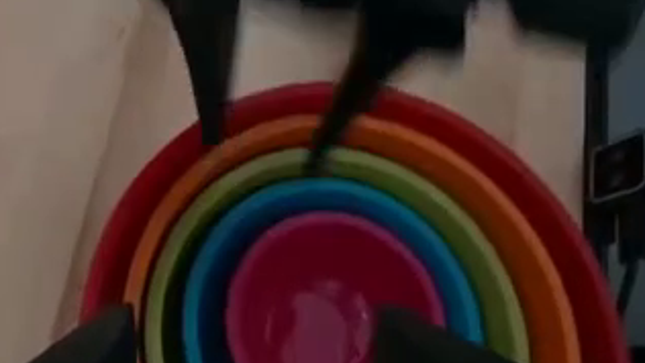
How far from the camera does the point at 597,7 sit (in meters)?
0.194

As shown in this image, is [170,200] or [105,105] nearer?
[170,200]

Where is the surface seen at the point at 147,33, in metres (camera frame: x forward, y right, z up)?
(0.428, -0.115, 0.097)

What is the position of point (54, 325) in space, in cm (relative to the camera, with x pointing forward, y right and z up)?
(34.2, -14.8, -7.9)

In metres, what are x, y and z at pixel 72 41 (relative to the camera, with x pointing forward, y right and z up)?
(0.406, -0.159, 0.089)

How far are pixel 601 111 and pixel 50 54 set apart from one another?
0.407 m

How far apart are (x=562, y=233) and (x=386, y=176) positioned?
0.291 ft

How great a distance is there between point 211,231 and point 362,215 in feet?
0.282

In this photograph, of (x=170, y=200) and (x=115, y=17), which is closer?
(x=170, y=200)

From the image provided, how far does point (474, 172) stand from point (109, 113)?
216mm

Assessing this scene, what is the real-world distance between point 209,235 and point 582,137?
13.18 inches

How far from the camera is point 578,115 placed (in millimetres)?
539

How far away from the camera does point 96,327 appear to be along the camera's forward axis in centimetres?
8.8

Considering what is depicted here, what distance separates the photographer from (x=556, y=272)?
13.54 inches

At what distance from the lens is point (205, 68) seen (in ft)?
0.744

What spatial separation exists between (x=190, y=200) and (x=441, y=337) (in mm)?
218

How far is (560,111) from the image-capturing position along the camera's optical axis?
1.754 feet

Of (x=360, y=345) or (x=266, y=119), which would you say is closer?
(x=266, y=119)

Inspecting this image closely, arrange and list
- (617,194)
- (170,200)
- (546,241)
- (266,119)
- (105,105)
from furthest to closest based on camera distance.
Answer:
(617,194), (105,105), (546,241), (266,119), (170,200)

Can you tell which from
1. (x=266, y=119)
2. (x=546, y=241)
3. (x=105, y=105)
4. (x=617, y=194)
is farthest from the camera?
(x=617, y=194)

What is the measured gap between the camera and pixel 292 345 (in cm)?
35.3

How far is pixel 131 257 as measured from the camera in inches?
10.68

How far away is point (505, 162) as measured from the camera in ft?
1.151
